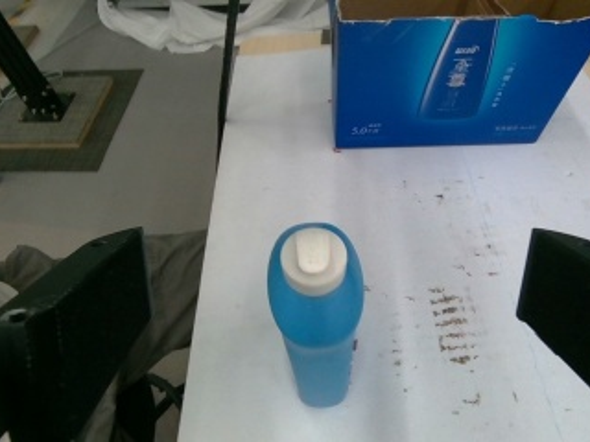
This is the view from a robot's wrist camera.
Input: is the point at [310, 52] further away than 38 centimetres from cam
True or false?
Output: true
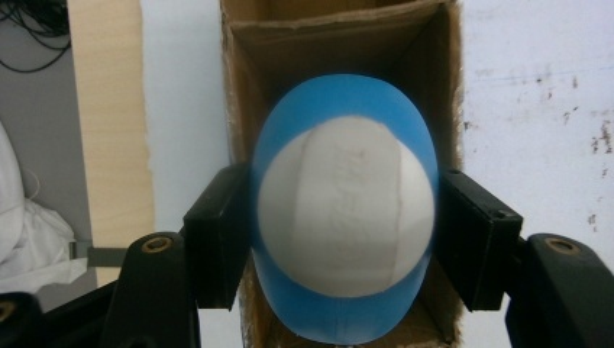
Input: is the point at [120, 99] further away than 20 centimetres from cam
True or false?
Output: true
